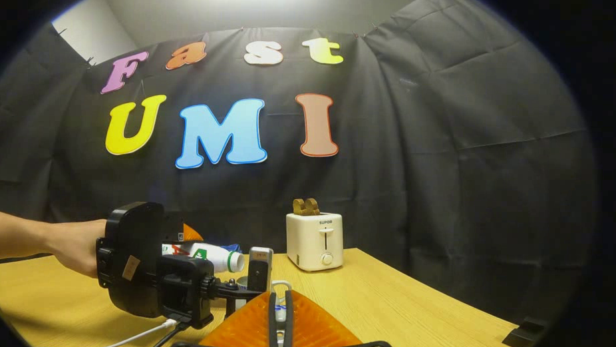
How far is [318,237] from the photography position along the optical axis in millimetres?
506

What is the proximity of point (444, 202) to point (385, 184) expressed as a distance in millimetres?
250

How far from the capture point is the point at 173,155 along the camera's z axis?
27.53 inches

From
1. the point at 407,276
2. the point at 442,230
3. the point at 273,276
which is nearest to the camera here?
the point at 407,276

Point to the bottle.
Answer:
(206, 256)

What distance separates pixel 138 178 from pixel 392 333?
94.0 cm

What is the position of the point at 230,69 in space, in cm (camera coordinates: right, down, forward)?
(-34.4, -59.0, 86.8)

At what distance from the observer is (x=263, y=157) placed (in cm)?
77.1

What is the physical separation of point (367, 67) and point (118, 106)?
1.25m

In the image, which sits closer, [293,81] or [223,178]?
[223,178]

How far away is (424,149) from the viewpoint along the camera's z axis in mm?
680

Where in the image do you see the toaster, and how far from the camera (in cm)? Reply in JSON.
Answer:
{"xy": [315, 241], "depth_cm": 50.3}

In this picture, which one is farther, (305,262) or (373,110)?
(373,110)

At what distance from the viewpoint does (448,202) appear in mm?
569

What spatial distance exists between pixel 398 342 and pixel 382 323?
57mm

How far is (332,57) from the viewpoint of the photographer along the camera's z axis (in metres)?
0.96

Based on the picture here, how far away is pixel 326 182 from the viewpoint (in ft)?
2.67

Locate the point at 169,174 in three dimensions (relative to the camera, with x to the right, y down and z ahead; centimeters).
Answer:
(-52.3, -1.0, 68.3)

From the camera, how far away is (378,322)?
0.22 m
